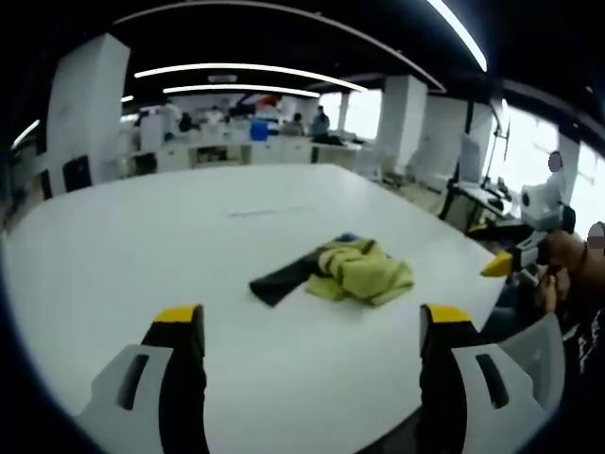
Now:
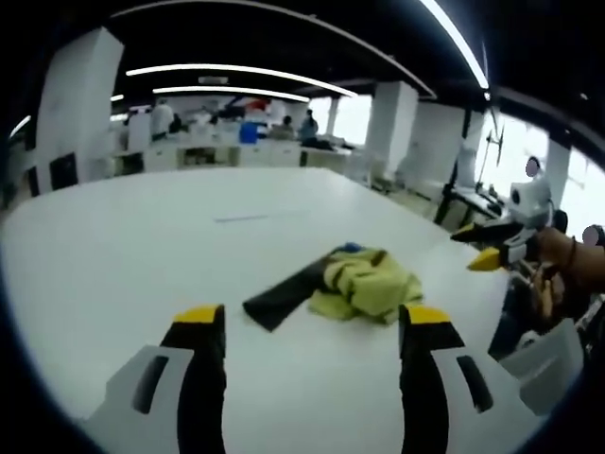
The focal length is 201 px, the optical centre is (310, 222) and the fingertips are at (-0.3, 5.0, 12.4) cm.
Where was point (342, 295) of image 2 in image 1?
[334, 278]
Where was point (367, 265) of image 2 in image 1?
[356, 252]
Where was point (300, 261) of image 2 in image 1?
[302, 249]
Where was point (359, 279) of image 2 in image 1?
[347, 264]
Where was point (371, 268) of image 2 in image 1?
[360, 255]
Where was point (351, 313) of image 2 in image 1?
[342, 294]
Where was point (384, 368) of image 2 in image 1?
[371, 346]
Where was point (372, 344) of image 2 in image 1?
[362, 324]
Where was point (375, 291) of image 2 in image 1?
[362, 275]
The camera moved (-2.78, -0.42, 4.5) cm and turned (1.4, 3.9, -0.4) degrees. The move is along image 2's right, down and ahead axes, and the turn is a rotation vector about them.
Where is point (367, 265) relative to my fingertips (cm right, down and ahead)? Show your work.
In image 1: (356, 252)
Lens distortion: small
Corrected for the turn = (356, 252) rotated by (-1.4, -3.9, 0.4) degrees = (342, 257)
Shift in x = 342 - 367 = -25 px
Pixels from centre = 342 - 310 = 32 px
Depth = (focal length * move right - pixels from centre * move ahead) / shift = (201 * (-2.78) - 32 * 4.5) / (-25) = (-558.78 - 144) / (-25) = -702.78 / (-25) = 28.1 cm
Right of the camera: about 8.3 cm
Down from the camera: about 6.3 cm
From the fingertips = (right, down, depth) - fingertips = (8.3, 6.3, 28.1) - (-0.3, 5.0, 12.4) = (8.6, 1.3, 15.7) cm
Would the fingertips close on that exact spot? no
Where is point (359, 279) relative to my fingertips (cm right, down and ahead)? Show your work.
In image 1: (347, 264)
Lens distortion: small
Corrected for the turn = (347, 264) rotated by (-1.4, -3.9, 0.4) degrees = (333, 269)
Shift in x = 333 - 359 = -26 px
Pixels from centre = 333 - 310 = 23 px
Depth = (focal length * move right - pixels from centre * move ahead) / shift = (201 * (-2.78) - 23 * 4.5) / (-26) = (-558.78 - 103.5) / (-26) = -662.28 / (-26) = 25.5 cm
Right of the camera: about 6.6 cm
Down from the camera: about 7.6 cm
From the fingertips = (right, down, depth) - fingertips = (6.6, 7.6, 25.5) - (-0.3, 5.0, 12.4) = (6.9, 2.6, 13.1) cm
Would the fingertips close on that exact spot? no
